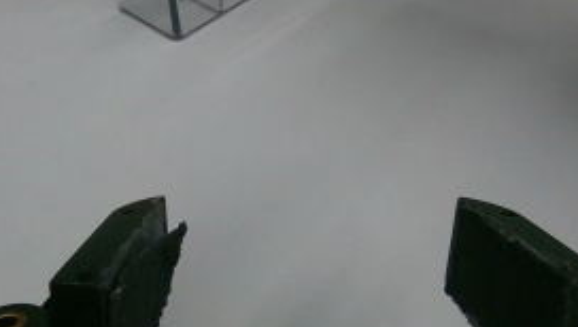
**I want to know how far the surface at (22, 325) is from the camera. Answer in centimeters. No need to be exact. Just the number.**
6

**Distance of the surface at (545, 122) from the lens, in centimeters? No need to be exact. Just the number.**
29

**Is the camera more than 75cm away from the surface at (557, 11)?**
Nope.

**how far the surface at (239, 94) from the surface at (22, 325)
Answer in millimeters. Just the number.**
223

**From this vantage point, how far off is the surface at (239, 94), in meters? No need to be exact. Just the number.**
0.28

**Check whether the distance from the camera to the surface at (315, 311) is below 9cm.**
Nope.

